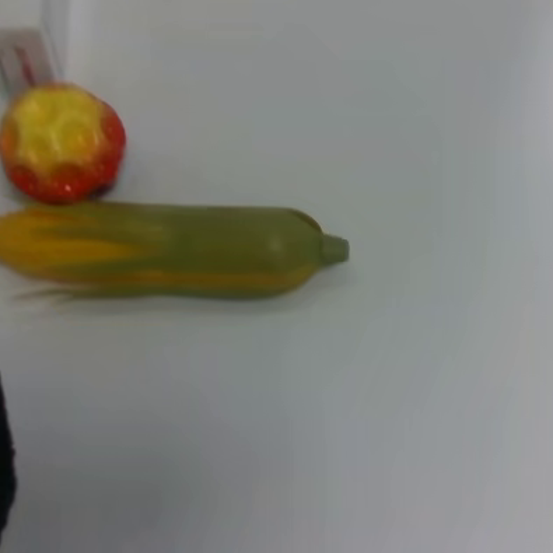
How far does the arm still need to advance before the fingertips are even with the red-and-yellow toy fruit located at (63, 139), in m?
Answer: That'd be 0.348 meters.
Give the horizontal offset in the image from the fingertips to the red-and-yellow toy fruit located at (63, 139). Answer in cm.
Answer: Something like 14.3 centimeters to the left.
